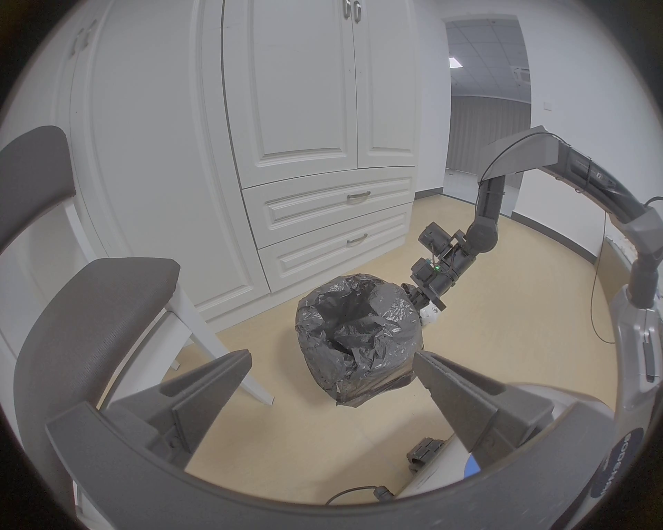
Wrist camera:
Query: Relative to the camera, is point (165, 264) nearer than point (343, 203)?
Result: Yes
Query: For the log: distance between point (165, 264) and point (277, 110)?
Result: 44.7 cm
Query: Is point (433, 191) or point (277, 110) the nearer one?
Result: Point (277, 110)
